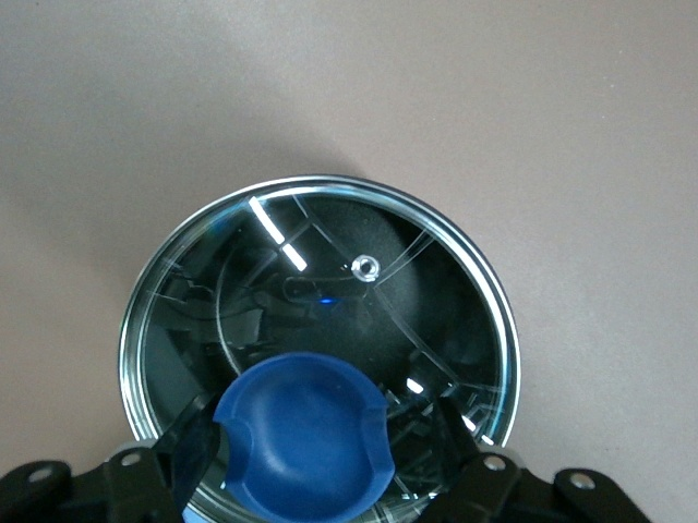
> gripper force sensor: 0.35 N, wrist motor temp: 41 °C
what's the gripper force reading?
The gripper force reads 0.35 N.
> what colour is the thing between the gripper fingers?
It's blue.
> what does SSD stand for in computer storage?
Solid-state drive
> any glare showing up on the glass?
Yes, there are bright white light reflections on it.
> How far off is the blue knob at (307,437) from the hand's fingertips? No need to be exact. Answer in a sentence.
The distance separating the blue knob at (307,437) from the fingertips is 1in.
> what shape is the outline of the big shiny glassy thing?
It's round.
